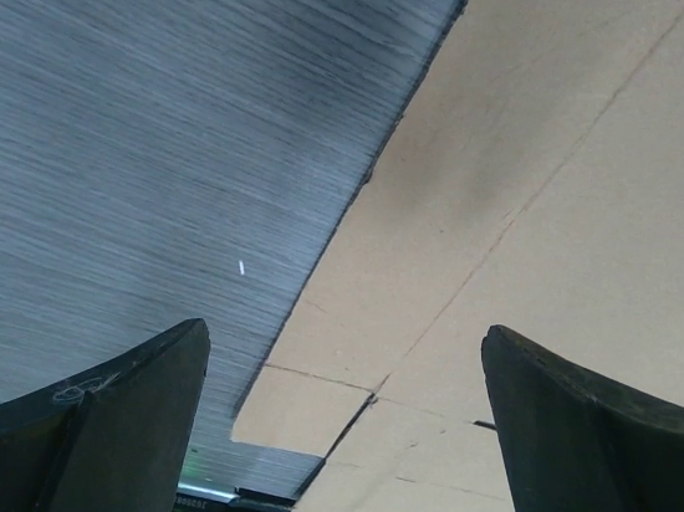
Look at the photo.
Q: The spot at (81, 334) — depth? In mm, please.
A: About 218 mm from the camera.
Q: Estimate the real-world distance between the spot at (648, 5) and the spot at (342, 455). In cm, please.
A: approx 25.0 cm
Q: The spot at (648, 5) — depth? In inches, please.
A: Around 5.5 in.
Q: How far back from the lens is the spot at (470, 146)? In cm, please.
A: The spot at (470, 146) sits about 16.5 cm away.
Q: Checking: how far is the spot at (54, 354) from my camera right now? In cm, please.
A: Approximately 22.7 cm.
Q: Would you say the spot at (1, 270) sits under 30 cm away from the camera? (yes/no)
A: yes
